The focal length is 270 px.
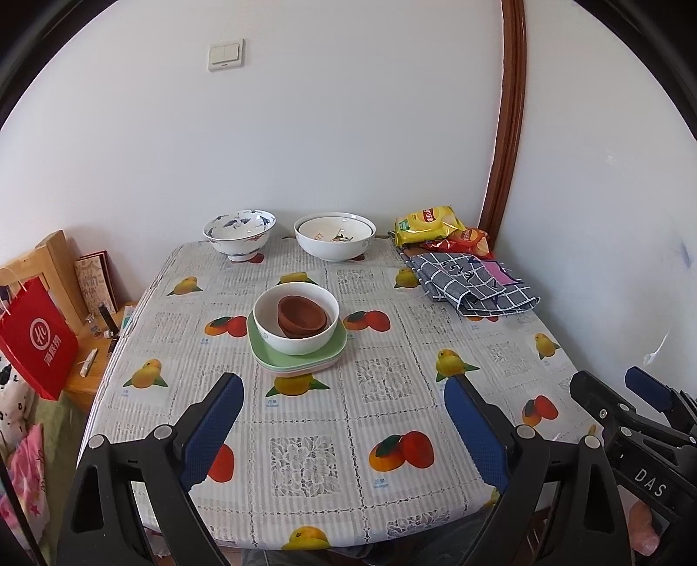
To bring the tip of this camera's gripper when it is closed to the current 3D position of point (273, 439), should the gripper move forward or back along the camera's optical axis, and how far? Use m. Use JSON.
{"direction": "forward", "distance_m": 0.161}

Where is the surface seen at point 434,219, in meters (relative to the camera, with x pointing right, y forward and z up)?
(0.235, 0.646, 0.217)

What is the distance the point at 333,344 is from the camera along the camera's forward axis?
0.380 meters

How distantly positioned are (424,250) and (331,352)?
0.446 metres

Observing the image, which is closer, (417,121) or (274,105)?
(274,105)

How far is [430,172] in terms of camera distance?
69.3cm

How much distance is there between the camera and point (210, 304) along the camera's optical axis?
1.558 feet

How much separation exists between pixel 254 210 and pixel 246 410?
20.91 inches

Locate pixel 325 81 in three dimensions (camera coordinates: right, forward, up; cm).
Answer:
(-4.6, 49.0, 54.4)

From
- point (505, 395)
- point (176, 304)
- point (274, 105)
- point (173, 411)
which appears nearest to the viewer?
point (173, 411)

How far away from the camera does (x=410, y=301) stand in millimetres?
526

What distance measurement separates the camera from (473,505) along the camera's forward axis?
229mm

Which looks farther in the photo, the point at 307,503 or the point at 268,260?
the point at 268,260

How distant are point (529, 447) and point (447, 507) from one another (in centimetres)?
26.3

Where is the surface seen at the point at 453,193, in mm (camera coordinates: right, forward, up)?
(344, 744, 342)

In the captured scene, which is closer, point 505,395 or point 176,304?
point 505,395

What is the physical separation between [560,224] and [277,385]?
2.489ft

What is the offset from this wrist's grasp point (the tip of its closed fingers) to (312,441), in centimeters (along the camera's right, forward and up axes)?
(-3.8, 16.4, -13.4)

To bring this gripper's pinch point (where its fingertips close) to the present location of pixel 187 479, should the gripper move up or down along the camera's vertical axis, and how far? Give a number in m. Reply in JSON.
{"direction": "down", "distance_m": 0.018}

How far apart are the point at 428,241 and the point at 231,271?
499mm

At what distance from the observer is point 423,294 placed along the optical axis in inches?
21.54

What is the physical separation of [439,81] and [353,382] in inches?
30.59

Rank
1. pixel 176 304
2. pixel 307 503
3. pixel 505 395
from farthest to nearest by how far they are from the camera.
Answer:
1. pixel 176 304
2. pixel 505 395
3. pixel 307 503

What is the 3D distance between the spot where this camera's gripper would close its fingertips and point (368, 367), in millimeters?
274

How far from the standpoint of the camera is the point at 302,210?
0.705 meters

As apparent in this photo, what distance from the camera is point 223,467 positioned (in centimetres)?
25.0

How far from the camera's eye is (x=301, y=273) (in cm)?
55.9
